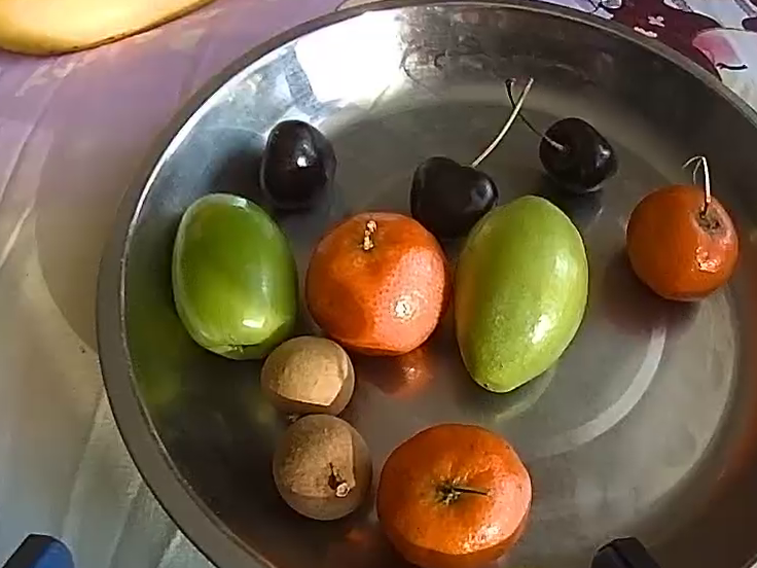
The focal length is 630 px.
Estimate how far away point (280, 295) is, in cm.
17.3
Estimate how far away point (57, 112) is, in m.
0.257
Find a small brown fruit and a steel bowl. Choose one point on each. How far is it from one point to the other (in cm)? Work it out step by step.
Small brown fruit: pixel (323, 464), depth ≈ 15.5 cm
Steel bowl: pixel (700, 431), depth ≈ 16.6 cm
Difference across the image ≈ 11.4 cm
Depth difference = 16.6 - 15.5 = 1.1 cm
Distance = √(difference across the image² + depth difference²) = √(11.4² + 1.1²) = 11.5 cm
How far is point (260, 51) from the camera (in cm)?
21.3
